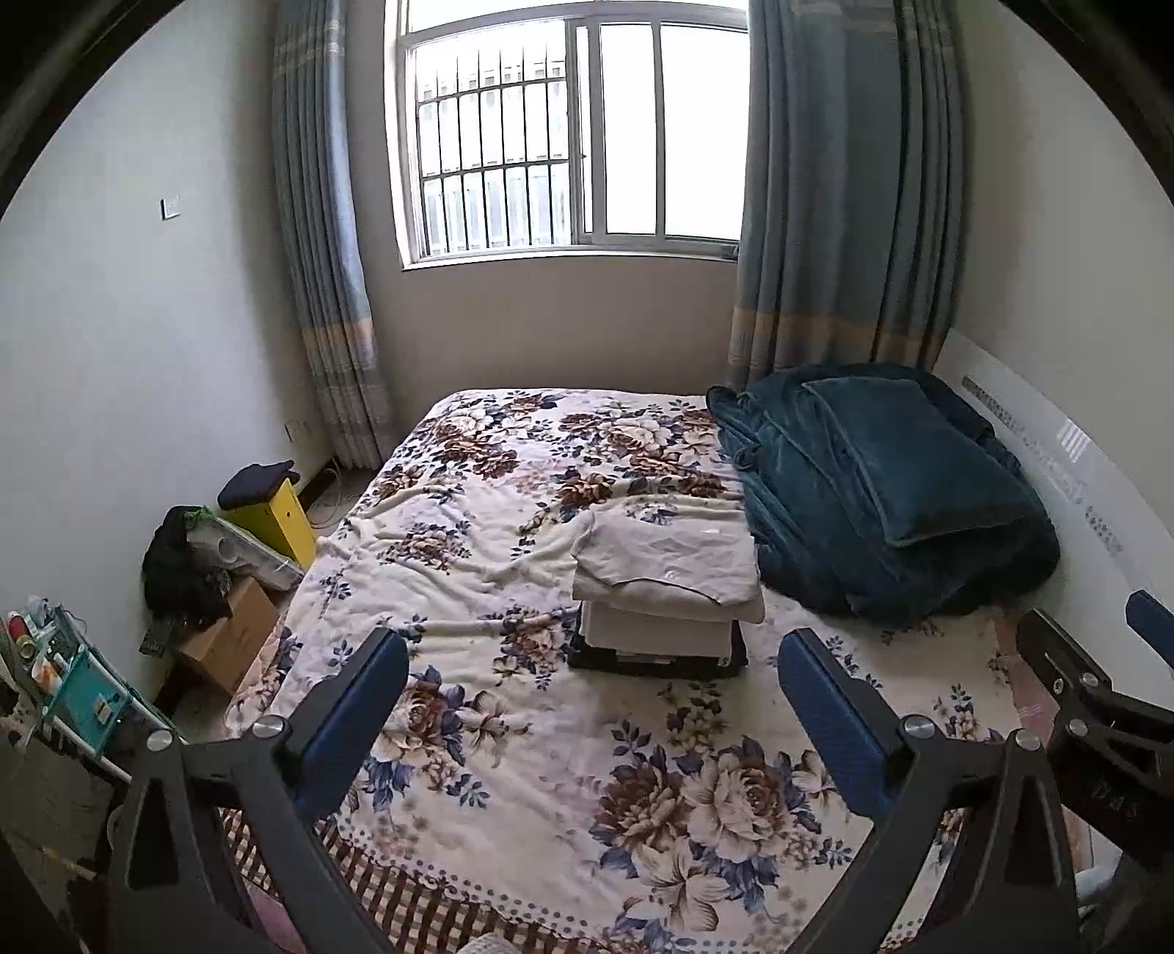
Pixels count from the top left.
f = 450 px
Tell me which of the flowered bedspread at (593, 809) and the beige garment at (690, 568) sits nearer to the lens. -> the flowered bedspread
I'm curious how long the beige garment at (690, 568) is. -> 26.8 cm
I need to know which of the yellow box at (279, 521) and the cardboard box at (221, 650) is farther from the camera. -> the yellow box
